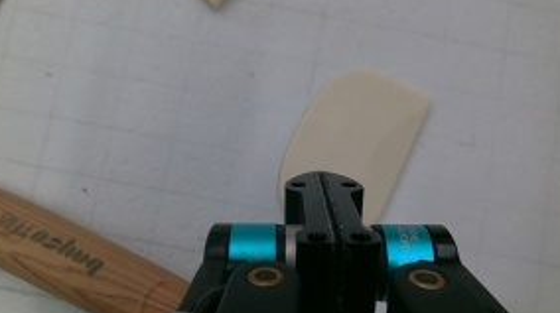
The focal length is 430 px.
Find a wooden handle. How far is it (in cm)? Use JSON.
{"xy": [38, 245], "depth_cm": 13.7}
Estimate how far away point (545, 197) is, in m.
0.162
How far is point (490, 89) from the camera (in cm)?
16.5
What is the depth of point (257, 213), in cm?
16.0
